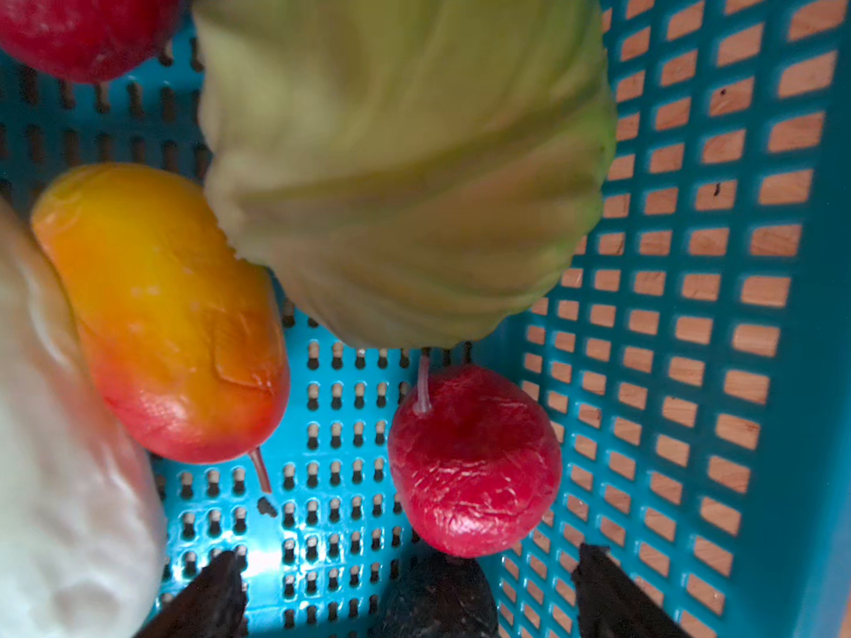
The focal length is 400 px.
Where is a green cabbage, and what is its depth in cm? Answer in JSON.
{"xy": [409, 128], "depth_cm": 6.7}
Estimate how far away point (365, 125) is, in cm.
6.6
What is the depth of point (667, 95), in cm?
10.8
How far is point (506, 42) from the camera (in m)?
0.07
